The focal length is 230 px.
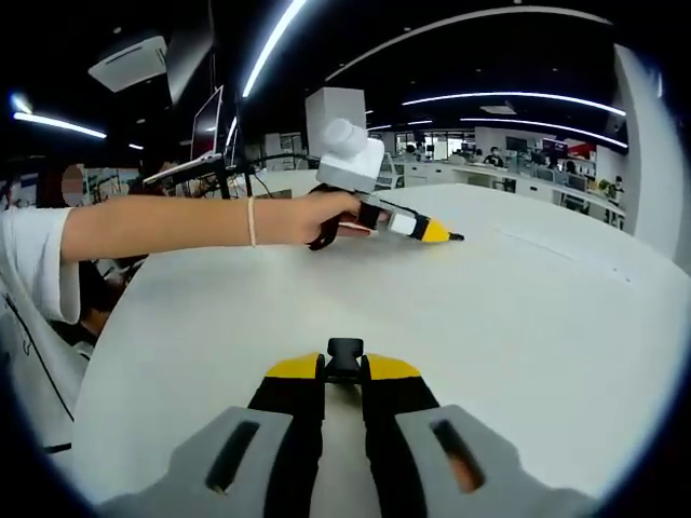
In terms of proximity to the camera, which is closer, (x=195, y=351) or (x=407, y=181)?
(x=195, y=351)

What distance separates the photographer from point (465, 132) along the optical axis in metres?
4.541

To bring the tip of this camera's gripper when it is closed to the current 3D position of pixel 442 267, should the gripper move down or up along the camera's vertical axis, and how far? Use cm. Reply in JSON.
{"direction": "up", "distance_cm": 4.6}

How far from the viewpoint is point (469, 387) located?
0.328 ft

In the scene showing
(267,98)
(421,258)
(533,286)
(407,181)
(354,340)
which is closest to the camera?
(354,340)

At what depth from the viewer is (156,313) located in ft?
0.585

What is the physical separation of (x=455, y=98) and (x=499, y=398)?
5729 millimetres

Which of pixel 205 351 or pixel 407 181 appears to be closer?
pixel 205 351

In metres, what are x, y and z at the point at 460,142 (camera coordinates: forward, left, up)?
(4.773, -2.985, 2.980)

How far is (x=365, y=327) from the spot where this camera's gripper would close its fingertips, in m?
0.033

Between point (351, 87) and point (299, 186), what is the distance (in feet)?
12.638

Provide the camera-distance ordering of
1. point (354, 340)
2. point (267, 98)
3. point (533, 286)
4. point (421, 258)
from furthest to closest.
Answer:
point (267, 98) → point (421, 258) → point (533, 286) → point (354, 340)

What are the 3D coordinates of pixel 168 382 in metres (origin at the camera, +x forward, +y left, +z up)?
(0.106, 0.124, -0.088)

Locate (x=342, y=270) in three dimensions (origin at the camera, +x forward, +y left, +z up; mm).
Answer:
(242, 2, -13)

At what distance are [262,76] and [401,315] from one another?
4860 mm

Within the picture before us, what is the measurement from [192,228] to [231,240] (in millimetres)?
50

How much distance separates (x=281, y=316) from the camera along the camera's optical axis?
178 mm

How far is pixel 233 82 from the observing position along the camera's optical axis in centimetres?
286.3

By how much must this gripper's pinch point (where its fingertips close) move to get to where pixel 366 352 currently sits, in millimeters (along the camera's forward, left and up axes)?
(11, -3, -6)

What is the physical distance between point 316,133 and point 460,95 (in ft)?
10.931

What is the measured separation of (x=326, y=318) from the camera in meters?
0.172

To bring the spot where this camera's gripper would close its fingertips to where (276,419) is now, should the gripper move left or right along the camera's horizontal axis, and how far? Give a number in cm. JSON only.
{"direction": "left", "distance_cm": 3.3}

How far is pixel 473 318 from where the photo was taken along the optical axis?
151mm

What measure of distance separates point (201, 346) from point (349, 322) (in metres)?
0.120

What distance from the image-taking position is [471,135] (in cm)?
446.8

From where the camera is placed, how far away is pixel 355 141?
0.212 metres

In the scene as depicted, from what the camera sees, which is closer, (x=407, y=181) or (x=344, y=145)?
(x=344, y=145)
